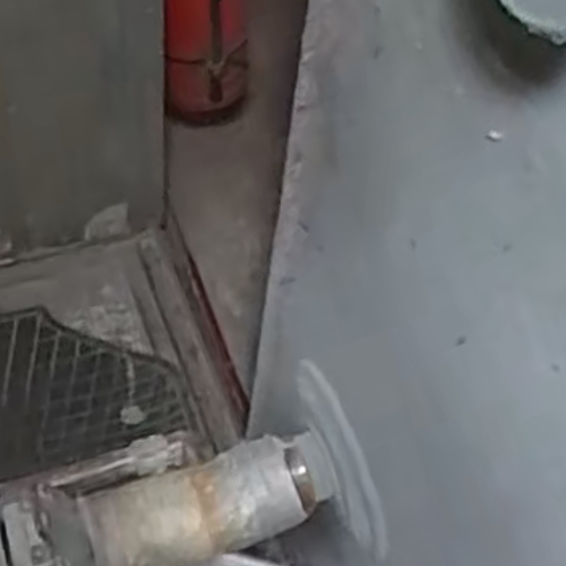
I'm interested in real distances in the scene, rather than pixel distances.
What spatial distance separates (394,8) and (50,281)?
1066mm

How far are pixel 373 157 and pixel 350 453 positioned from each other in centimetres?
26.5

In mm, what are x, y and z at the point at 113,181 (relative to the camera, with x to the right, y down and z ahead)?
(-298, -179, 1679)

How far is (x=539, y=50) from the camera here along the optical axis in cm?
57.9

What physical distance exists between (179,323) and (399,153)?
0.929 metres

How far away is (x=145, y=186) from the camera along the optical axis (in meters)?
1.680

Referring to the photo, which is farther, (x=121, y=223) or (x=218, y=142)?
(x=218, y=142)

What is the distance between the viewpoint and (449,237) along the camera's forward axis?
72.1 centimetres

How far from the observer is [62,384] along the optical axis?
1.494 m

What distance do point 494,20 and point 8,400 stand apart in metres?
1.111

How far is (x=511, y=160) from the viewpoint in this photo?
0.612m

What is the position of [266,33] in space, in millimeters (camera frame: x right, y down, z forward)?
(-31, -492, 1867)

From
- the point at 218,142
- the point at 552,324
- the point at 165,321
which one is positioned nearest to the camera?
the point at 552,324

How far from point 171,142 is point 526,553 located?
138.3 cm

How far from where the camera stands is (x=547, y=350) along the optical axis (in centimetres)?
64.3

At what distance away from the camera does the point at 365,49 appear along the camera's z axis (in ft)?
2.422

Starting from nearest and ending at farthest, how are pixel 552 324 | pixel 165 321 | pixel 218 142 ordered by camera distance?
pixel 552 324 → pixel 165 321 → pixel 218 142

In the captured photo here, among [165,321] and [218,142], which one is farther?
[218,142]

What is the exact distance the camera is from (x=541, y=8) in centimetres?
44.2

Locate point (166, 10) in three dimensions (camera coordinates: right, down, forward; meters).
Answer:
(-0.178, -0.417, 1.442)

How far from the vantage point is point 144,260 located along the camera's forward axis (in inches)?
64.82

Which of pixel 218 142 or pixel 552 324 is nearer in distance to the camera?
pixel 552 324

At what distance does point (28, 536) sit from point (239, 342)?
1.037 metres
